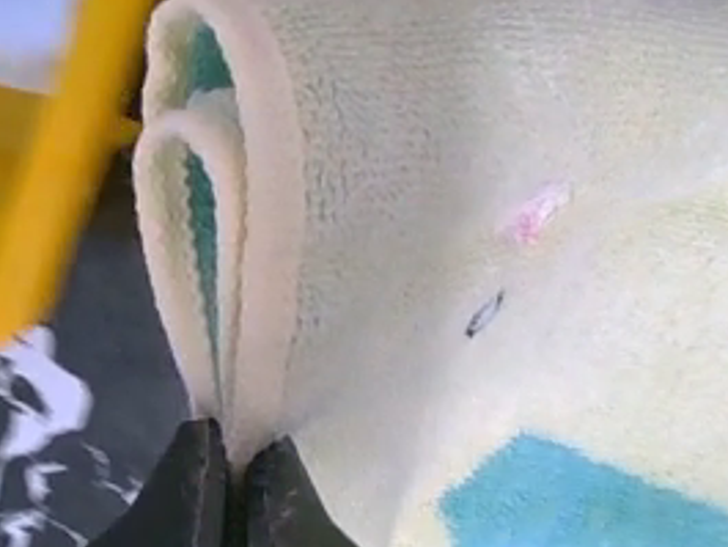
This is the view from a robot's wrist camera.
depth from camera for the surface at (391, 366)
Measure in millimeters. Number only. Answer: 151
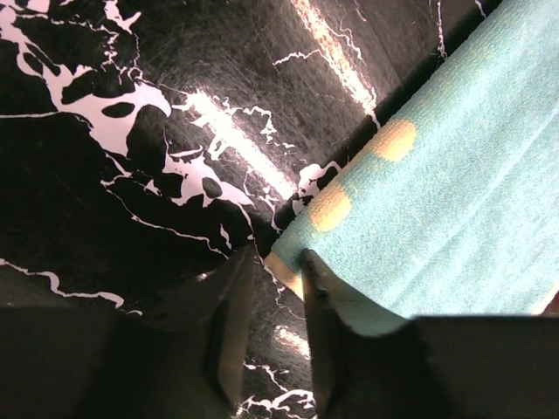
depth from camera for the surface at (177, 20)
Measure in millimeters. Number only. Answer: 112
